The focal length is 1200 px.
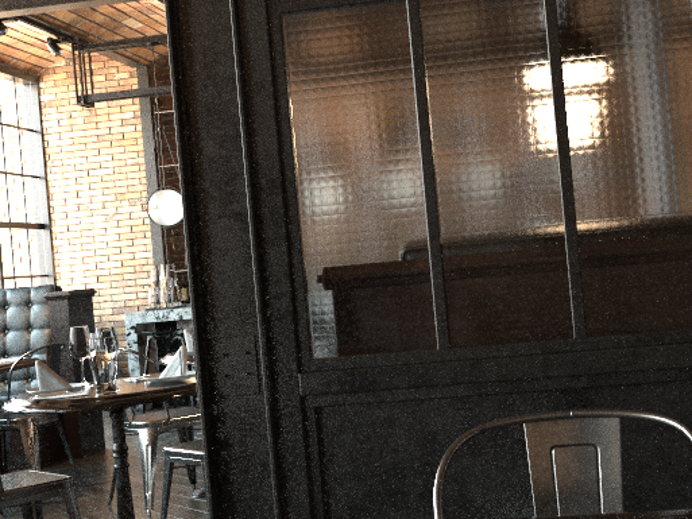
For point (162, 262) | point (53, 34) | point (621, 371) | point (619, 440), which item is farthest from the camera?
point (162, 262)

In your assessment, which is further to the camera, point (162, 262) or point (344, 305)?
point (162, 262)

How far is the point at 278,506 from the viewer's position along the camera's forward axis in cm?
277

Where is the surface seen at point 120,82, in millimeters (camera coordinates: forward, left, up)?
(12991, 2424, 1906)

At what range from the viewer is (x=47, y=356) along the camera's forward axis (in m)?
6.93

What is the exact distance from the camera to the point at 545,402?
2701 mm

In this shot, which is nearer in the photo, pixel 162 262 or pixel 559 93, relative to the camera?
pixel 559 93

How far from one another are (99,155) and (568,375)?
431 inches

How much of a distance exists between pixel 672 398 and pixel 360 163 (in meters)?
0.88

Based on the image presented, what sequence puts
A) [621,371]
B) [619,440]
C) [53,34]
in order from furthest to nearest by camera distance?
[53,34], [621,371], [619,440]

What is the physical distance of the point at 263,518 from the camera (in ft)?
9.25

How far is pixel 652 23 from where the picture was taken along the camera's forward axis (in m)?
2.65

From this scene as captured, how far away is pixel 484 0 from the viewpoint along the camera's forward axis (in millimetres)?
2717

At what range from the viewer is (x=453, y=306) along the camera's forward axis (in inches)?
108

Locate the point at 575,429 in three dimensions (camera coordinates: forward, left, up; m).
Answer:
(2.14, -0.41, -0.31)

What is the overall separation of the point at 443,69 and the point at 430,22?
113 mm

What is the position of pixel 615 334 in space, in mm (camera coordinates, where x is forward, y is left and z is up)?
(2667, -606, -170)

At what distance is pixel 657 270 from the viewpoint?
8.71ft

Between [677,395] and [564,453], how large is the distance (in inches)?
24.3

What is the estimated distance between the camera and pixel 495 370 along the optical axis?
2.70 meters

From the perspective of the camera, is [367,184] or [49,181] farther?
[49,181]

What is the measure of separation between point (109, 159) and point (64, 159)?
0.52 metres

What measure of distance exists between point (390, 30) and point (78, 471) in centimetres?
559
